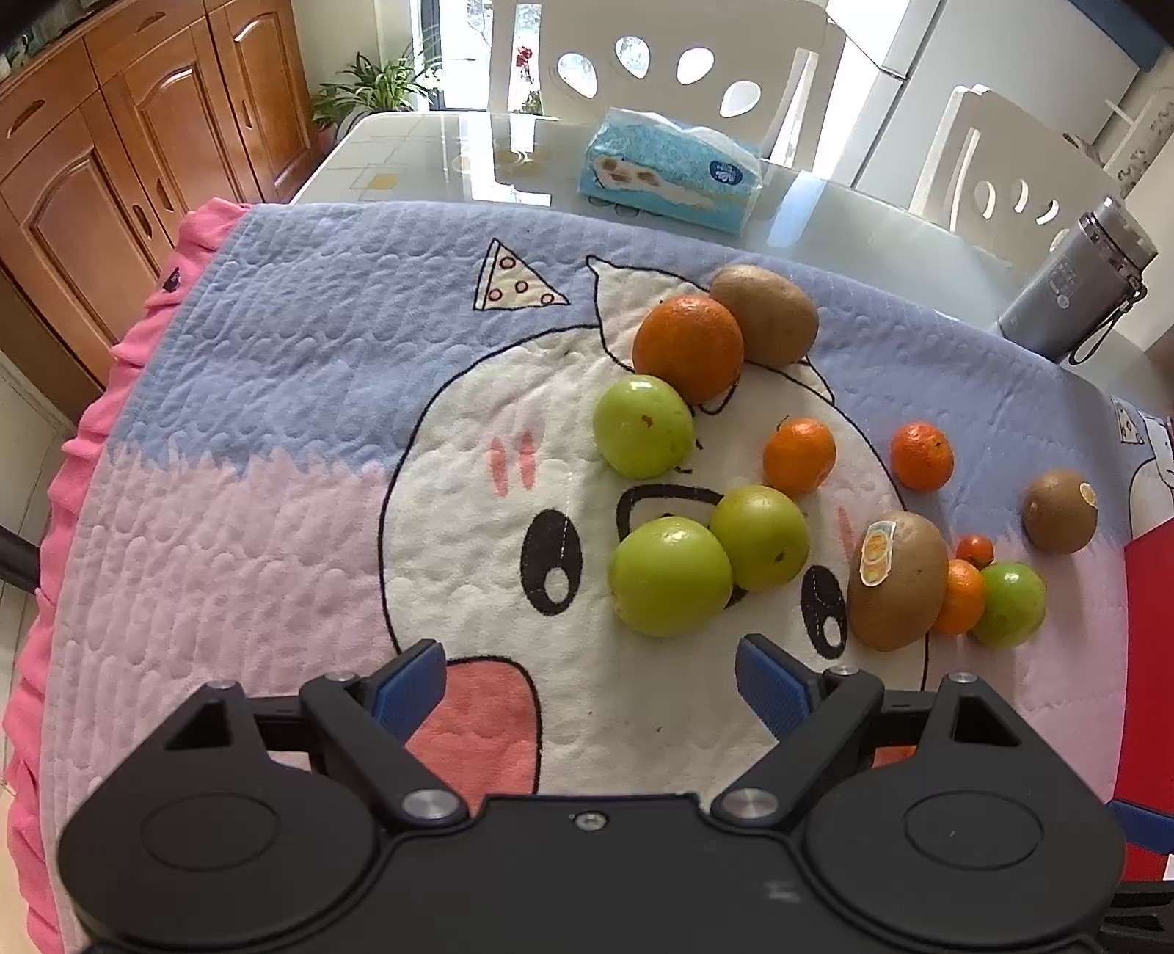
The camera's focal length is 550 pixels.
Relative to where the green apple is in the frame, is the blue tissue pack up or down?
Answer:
up
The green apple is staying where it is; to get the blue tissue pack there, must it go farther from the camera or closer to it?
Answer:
closer
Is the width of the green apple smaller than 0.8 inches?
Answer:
no
